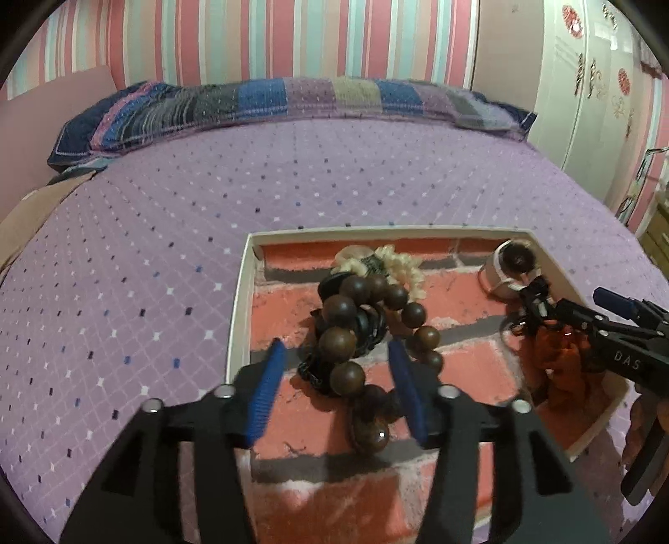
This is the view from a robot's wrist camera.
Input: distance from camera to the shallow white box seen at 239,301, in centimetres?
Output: 16.8
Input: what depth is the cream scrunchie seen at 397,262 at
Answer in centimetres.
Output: 21.0
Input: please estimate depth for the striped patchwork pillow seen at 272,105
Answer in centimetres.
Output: 69.1
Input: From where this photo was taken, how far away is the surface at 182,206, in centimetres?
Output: 32.4
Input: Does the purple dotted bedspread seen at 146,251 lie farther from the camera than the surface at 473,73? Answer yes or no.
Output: No.
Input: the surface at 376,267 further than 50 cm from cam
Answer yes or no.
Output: No.
